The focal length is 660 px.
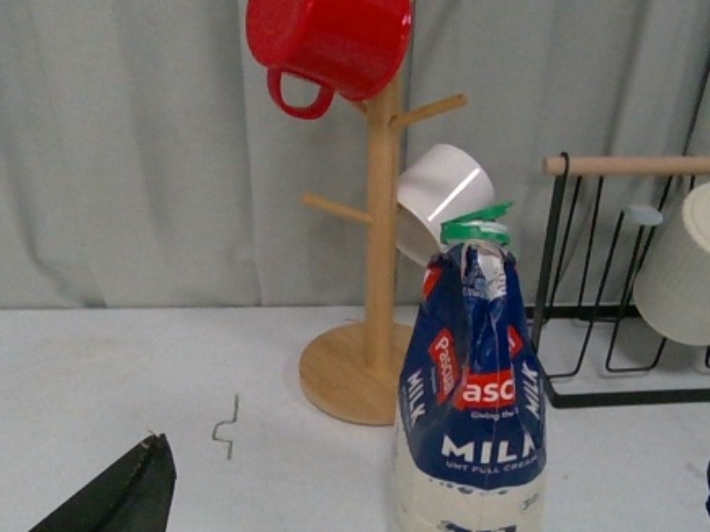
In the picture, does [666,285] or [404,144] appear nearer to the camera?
[666,285]

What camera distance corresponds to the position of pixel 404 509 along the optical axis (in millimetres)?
304

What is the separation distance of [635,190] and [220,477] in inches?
15.45

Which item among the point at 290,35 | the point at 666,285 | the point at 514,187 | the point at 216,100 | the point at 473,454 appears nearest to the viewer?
the point at 473,454

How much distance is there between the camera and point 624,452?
448 mm

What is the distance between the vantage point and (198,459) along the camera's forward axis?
44.2 cm

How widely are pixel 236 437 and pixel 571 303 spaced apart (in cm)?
33.5

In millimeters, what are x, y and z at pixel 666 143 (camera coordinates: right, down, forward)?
(258, -101, 539)

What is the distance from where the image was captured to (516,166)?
537 millimetres

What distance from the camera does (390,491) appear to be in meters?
0.416

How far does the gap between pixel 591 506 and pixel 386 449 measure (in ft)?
0.456

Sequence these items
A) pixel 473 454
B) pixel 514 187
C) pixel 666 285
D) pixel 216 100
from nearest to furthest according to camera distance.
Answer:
pixel 473 454 → pixel 666 285 → pixel 216 100 → pixel 514 187

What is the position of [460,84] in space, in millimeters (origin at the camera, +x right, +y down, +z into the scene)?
(79, -135, 495)

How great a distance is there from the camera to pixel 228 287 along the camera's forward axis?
23.43 inches

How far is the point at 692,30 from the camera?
1.609 feet

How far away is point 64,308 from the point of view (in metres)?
0.611

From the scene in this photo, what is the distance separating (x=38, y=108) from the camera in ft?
1.633

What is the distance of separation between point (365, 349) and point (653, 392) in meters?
0.227

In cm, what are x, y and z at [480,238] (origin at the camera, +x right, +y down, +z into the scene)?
(5.1, -1.1, 26.7)

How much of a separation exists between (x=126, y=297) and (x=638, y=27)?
47.6 centimetres

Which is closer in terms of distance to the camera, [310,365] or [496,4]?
[496,4]

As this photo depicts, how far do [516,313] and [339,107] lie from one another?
0.285 metres

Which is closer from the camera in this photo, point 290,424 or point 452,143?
point 290,424
